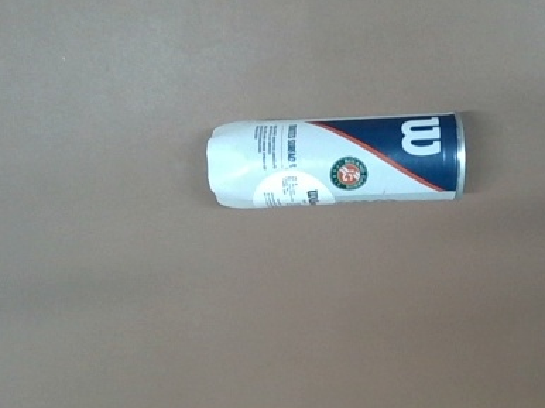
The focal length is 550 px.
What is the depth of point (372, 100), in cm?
49.9
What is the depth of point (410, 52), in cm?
48.6
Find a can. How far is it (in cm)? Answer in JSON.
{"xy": [267, 163], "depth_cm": 44.5}
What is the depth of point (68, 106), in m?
0.506
